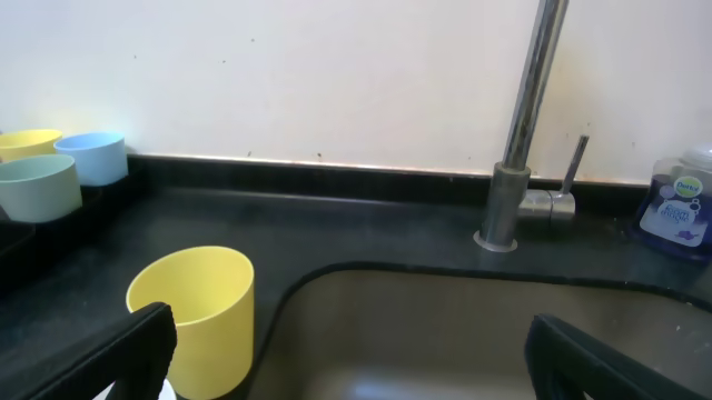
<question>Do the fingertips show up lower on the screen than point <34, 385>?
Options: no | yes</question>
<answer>no</answer>
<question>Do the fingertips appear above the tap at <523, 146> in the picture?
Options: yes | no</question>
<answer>no</answer>
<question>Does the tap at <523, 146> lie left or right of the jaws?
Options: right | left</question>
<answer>right</answer>
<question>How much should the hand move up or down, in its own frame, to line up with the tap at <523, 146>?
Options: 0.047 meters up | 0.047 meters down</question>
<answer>0.047 meters down</answer>
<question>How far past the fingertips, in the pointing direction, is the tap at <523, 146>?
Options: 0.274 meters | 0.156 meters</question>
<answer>0.274 meters</answer>
